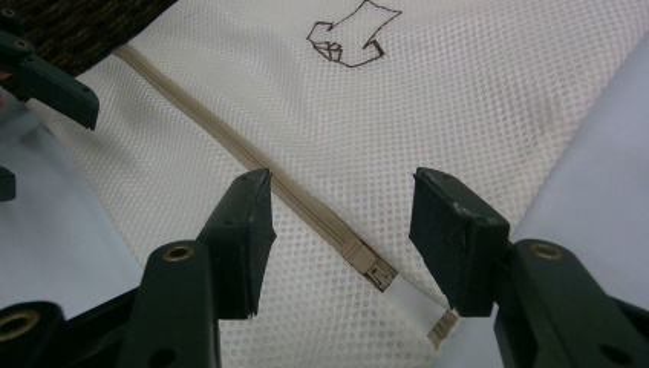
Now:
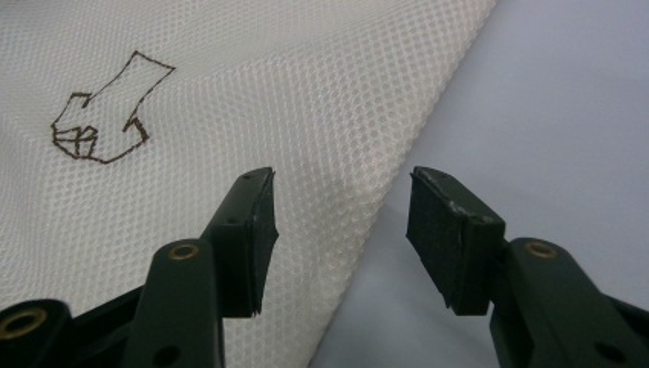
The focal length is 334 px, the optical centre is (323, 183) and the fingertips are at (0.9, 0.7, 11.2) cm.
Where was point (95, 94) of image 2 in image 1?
[337, 23]
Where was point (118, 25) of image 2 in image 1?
out of view
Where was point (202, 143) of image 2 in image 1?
[426, 62]
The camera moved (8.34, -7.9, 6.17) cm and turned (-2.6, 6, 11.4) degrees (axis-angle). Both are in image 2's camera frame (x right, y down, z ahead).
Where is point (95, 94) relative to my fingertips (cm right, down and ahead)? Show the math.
Same point in image 1: (337, 23)
Lens distortion: small
Without the rotation = (337, 23) rotated by (2.6, -6, -11.4) degrees = (268, 7)
Parallax in x = 268 − 95 = 173 px
Pixels from centre = 268 − 323 = -55 px
Depth = (focal length × move right − pixels from centre × move ahead) / parallax = (334 × 8.34 − (-55) × 6.17) / 173 = (2785.56 − (-339.35)) / 173 = 3124.91 / 173 = 18.1 cm
Right of the camera ≈ -12.5 cm
Down from the camera ≈ -4.9 cm
Offset = (right, down, depth) − fingertips = (-12.5, -4.9, 18.1) − (0.9, 0.7, 11.2) = (-13.4, -5.6, 6.9) cm
Would closing now pinch that exact spot? no
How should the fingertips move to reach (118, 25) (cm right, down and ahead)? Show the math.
Same point in image 1: out of view, so can't triangulate
Depth by eye ≈ 19.9 cm
Right of the camera ≈ -12.4 cm
Down from the camera ≈ -9.5 cm
Offset = (right, down, depth) − fingertips = (-12.4, -9.5, 19.9) − (0.9, 0.7, 11.2) = (-13.3, -10.2, 8.7) cm
Would closing now pinch that exact spot? no
